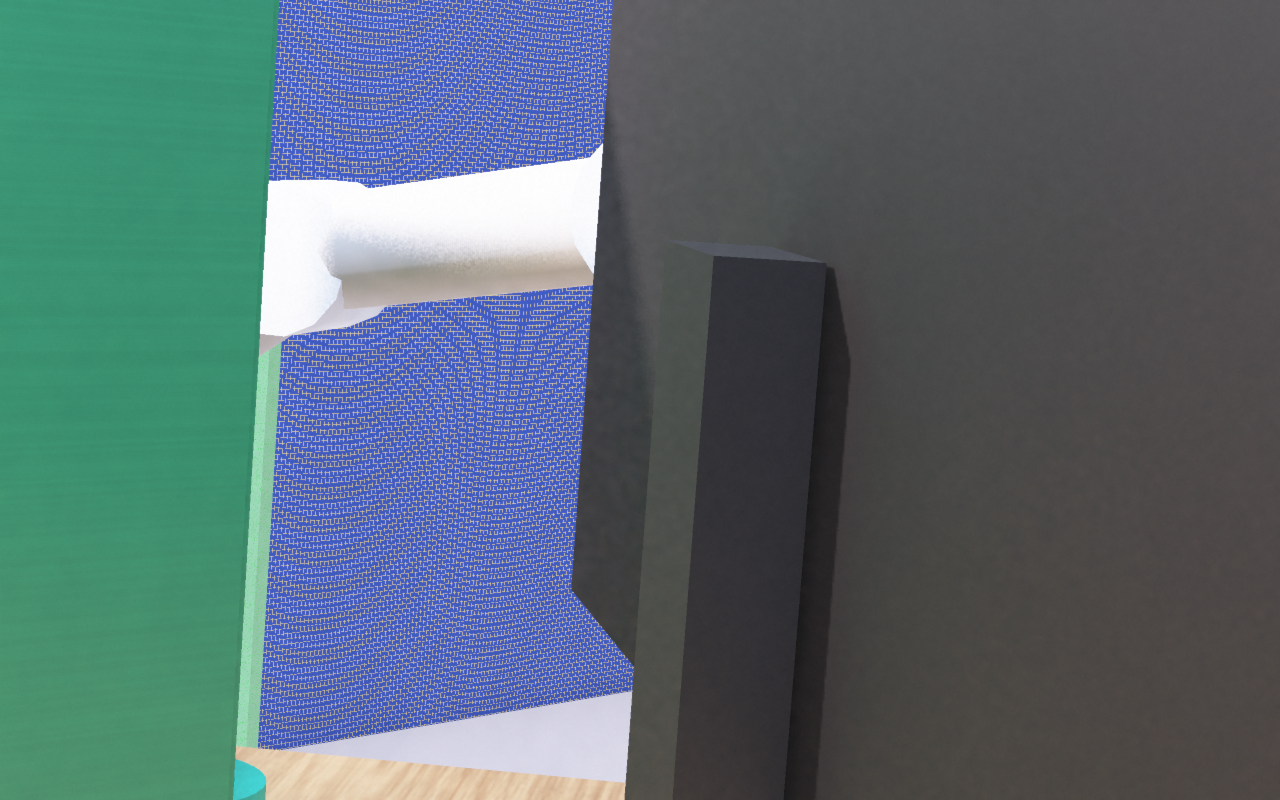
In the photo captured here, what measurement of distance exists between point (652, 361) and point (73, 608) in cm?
24.5

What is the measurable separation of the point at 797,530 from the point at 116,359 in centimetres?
38.2

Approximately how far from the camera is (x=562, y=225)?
1.198m

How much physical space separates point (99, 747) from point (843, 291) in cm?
43.9

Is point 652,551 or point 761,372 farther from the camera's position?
point 652,551

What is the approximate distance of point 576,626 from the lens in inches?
202.89

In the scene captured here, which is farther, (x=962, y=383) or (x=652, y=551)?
(x=652, y=551)

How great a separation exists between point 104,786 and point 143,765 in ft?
0.053

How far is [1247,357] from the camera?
14.47 inches

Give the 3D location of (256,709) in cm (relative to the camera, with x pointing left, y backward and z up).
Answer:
(48.8, -346.0, -39.3)

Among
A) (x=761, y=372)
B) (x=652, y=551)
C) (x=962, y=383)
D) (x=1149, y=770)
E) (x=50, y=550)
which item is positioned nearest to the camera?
(x=1149, y=770)

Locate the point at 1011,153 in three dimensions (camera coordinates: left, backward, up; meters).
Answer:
(-0.064, -0.472, 0.043)

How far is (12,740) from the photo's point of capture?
903 millimetres

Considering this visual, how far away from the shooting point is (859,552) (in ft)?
1.821

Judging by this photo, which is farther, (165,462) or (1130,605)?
(165,462)

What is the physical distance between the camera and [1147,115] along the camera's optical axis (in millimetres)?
409

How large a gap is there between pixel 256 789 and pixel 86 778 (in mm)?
184

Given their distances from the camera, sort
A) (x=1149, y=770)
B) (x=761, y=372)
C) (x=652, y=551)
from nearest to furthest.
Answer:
1. (x=1149, y=770)
2. (x=761, y=372)
3. (x=652, y=551)

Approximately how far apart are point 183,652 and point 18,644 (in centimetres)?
6.6

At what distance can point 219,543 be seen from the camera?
949 mm

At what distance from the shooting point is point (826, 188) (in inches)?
23.52

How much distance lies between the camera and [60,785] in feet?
3.010

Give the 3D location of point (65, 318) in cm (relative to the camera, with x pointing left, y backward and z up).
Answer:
(18.9, -89.6, 2.7)
